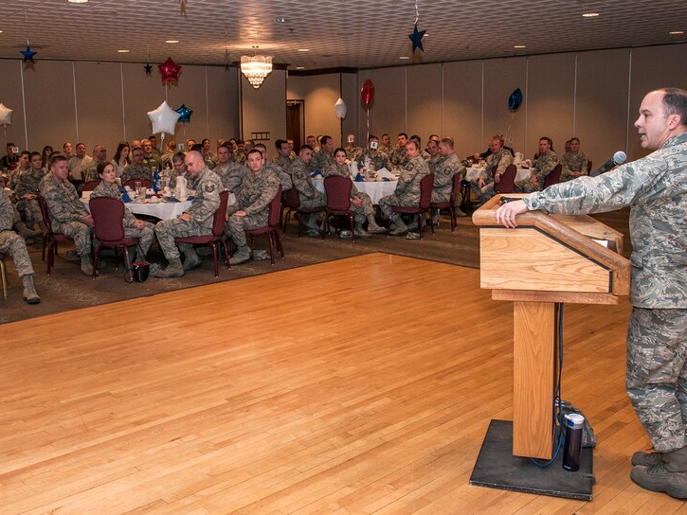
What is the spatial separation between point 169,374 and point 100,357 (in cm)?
70

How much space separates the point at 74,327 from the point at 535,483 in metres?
4.29

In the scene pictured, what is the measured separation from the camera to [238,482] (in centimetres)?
355

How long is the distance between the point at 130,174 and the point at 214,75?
8465 millimetres

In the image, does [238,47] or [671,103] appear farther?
[238,47]

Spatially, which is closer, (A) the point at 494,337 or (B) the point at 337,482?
(B) the point at 337,482

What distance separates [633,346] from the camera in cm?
323

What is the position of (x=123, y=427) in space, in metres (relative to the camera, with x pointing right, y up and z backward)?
(-1.24, -0.96, -4.21)

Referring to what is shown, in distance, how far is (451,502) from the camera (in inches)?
132

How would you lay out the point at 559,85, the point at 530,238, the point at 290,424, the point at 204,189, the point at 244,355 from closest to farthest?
the point at 530,238 → the point at 290,424 → the point at 244,355 → the point at 204,189 → the point at 559,85

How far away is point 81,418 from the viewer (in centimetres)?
434

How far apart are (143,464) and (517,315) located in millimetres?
1969

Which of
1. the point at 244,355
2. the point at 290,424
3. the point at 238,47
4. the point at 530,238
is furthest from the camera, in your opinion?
the point at 238,47

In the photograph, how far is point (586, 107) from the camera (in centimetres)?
1703

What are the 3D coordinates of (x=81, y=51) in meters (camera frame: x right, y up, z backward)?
(-5.23, 4.12, -14.90)

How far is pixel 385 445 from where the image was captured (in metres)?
3.95

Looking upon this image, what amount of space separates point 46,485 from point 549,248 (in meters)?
2.52

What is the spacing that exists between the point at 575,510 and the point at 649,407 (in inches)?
21.3

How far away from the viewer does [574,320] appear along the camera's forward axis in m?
6.39

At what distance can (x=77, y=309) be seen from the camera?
22.8ft

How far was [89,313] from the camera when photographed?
678 cm

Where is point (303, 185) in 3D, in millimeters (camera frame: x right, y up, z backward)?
(-577, 1044, -10899)

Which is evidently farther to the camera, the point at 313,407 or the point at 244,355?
the point at 244,355
